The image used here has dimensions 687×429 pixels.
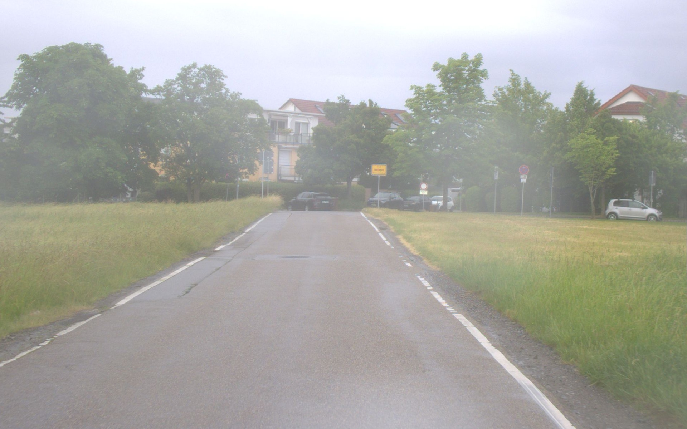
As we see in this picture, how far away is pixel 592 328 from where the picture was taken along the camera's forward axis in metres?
12.3

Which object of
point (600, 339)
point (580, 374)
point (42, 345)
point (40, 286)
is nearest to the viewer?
point (580, 374)

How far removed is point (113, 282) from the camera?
19.4 metres

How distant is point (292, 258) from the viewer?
1052 inches

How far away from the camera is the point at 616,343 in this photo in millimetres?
11437

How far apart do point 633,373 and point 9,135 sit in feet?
219

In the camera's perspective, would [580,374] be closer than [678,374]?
No

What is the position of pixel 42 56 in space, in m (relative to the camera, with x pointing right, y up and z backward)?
(-18.98, 9.70, -77.83)

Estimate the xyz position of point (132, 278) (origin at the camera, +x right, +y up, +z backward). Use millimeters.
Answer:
(-3523, -1152, -20720)

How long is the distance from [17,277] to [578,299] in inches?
263

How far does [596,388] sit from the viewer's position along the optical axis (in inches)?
396

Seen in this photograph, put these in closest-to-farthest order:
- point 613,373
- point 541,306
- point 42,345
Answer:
1. point 613,373
2. point 42,345
3. point 541,306

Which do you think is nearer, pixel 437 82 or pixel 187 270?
pixel 187 270

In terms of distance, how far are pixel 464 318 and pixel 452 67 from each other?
60555mm

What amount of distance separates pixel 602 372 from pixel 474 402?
1.61 meters

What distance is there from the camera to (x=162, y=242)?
24.2 meters

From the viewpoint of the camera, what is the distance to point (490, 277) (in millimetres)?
19344

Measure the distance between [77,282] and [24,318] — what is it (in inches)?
65.5

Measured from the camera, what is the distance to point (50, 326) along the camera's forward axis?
14.3 meters

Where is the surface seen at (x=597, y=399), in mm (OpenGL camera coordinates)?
(1993, -1464, -9527)

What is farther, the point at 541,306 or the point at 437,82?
the point at 437,82

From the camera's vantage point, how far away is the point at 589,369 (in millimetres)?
10816

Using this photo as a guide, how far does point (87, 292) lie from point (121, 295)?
897 millimetres
